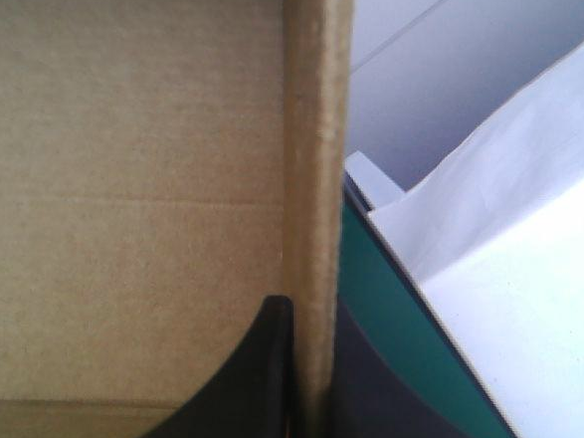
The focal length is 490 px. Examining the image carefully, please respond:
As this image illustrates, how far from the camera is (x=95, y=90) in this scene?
16.3cm

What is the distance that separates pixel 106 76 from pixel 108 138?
0.067 feet

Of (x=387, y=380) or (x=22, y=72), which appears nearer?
(x=387, y=380)

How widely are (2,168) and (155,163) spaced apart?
0.174ft

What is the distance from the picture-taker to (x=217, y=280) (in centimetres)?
17.8

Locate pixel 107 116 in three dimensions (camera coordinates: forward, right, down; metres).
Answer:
(0.165, -0.061, -0.034)

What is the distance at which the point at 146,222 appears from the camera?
174 mm

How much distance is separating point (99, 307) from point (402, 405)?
13.9cm

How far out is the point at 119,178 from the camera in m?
0.170

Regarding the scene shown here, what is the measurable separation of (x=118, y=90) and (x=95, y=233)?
0.169 feet

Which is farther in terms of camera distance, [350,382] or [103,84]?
[103,84]

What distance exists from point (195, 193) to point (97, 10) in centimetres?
6.5

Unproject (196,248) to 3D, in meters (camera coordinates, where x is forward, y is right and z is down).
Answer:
(0.175, -0.034, 0.010)

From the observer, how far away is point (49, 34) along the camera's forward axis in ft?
0.519

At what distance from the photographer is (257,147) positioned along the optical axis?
16.4cm

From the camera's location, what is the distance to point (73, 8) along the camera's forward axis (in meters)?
0.155

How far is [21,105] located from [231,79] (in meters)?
0.071

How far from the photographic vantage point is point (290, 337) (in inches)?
3.89

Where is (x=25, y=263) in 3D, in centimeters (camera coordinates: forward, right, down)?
(18.2, -9.6, 1.6)

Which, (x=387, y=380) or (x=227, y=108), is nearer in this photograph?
(x=387, y=380)

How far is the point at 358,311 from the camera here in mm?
191
